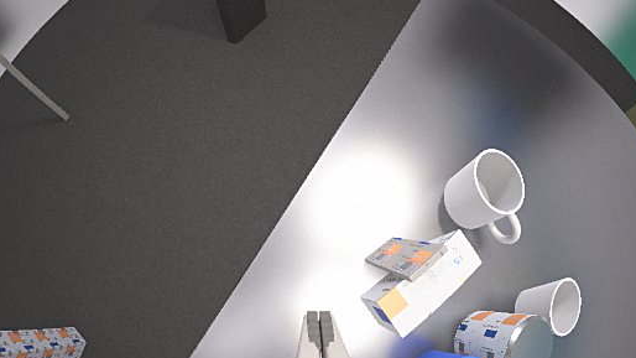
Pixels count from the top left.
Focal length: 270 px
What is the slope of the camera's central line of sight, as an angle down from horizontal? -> about 69 deg
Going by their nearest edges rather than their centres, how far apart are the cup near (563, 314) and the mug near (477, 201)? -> about 7.8 centimetres
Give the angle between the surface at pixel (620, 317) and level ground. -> about 0 deg
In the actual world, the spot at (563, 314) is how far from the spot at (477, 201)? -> about 21.7 centimetres
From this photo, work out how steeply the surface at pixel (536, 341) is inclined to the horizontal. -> about 0 deg
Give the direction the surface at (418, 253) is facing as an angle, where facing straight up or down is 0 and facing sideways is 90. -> about 73 deg
